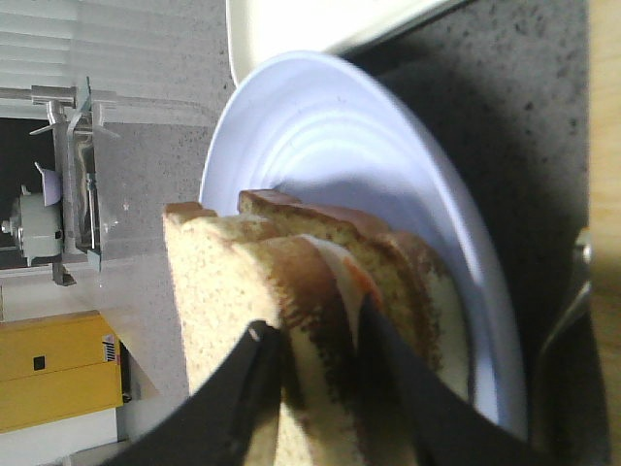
### Which of the two, the surface at <245, 168> or the surface at <480, 279>, is further from the camera?
The surface at <245, 168>

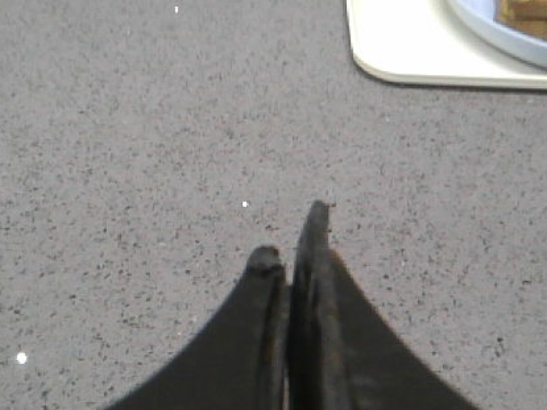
### Which of the two, the surface at <11, 318> or the surface at <519, 121>, is further from the camera?
The surface at <519, 121>

